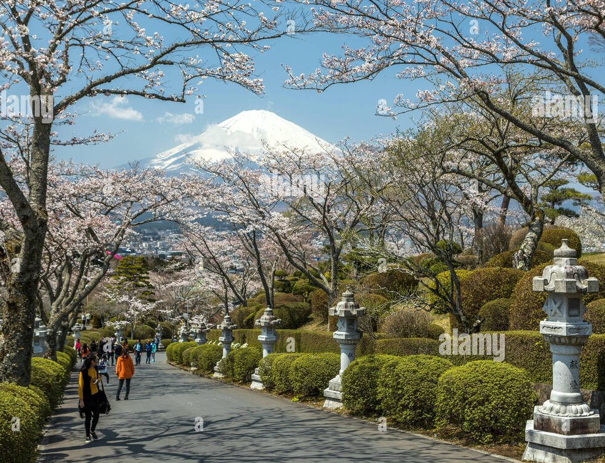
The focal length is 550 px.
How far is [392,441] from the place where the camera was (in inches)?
410

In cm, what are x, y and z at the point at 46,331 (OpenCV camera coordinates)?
(-939, 369, 2011)

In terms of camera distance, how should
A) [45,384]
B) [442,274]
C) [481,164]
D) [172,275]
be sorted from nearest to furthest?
[45,384]
[442,274]
[481,164]
[172,275]

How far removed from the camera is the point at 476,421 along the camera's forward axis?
31.8 feet

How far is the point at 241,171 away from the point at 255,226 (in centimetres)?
359

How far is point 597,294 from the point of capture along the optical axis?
1287 centimetres

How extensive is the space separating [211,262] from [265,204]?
36.3 ft

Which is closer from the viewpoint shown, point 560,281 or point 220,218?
point 560,281

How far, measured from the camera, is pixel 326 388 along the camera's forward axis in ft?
52.4

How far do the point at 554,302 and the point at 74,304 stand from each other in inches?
685

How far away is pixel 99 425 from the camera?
13145mm

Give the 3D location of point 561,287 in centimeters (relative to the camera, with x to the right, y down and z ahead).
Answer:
(388, 83, 835)

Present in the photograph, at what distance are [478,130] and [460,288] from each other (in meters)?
7.49

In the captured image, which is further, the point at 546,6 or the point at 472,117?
the point at 472,117

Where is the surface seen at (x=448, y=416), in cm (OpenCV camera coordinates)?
(277, 351, 1059)

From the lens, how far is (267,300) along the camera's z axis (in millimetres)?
29515

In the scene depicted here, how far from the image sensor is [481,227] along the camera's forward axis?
28.1 m

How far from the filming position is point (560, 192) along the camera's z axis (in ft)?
122

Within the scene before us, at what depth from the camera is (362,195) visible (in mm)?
27055

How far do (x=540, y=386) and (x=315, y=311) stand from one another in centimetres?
2209

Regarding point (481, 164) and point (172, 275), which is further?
point (172, 275)

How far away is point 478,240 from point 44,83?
20875 mm

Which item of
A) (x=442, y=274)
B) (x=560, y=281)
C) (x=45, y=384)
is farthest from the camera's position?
(x=442, y=274)
